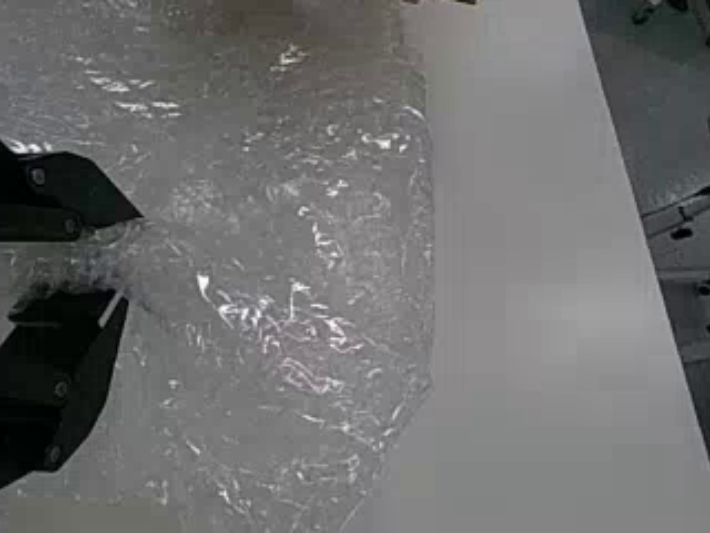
<question>Find the real distance, not the image one, between the surface at (651, 305) and the surface at (633, 489). (Unit: cm)</question>
<answer>15.2 cm.</answer>
<question>Quick one: the surface at (633, 489) nearer the lens than the surface at (422, 438)?</question>
<answer>No.</answer>
<question>If I drew a straight line from the surface at (580, 236) to the surface at (622, 489), how long would it be? (Unit: cm)</question>
<answer>18.6 cm.</answer>
<question>Depth reading at the surface at (622, 489)? (Unit: cm)</question>
<answer>32.1 cm.</answer>
<question>Estimate the distance from the camera to the surface at (580, 236). (Unit: cm)</question>
<answer>39.2 cm.</answer>
